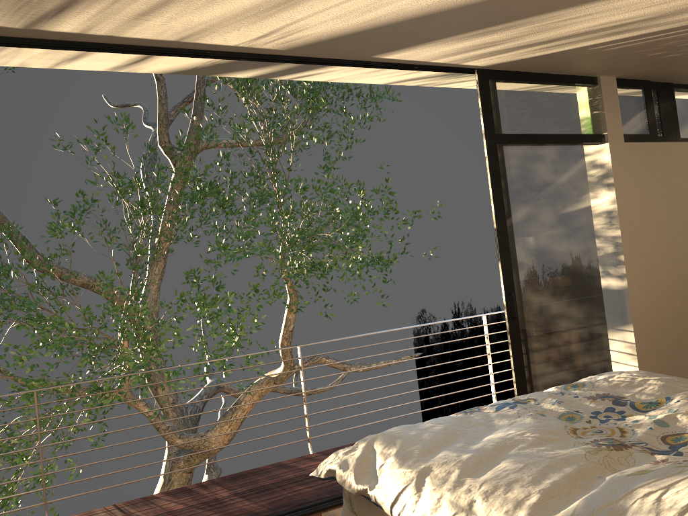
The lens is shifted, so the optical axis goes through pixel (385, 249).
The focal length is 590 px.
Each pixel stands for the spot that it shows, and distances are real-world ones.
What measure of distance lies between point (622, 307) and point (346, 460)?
9.11 feet

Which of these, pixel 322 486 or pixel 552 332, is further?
pixel 552 332

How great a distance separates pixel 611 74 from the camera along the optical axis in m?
4.33

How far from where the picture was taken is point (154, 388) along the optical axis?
11.3m

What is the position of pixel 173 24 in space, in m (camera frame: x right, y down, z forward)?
(-0.94, -0.99, 2.62)

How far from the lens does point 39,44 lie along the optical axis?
2.81 meters

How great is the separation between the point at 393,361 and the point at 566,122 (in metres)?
8.30

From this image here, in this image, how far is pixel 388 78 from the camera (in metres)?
4.17

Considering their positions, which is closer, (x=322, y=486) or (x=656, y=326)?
(x=322, y=486)

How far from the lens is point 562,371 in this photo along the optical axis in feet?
13.1

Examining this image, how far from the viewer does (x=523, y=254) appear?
3939mm

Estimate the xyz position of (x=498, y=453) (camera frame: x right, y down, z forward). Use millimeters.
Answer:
(372, 670, 1951)

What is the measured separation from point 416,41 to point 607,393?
1.97 m

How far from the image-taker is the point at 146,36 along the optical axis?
280 cm

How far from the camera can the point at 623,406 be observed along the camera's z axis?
7.86ft

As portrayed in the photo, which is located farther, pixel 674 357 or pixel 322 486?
pixel 674 357

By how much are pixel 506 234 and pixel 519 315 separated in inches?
21.0

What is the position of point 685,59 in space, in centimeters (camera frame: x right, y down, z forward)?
(196, -124, 387)

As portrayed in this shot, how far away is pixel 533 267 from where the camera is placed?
3.97m

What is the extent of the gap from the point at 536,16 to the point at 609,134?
189 centimetres

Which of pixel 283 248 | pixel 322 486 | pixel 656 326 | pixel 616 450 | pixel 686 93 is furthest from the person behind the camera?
pixel 283 248

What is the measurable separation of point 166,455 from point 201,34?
10.2m

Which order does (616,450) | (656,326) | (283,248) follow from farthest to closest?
(283,248) → (656,326) → (616,450)
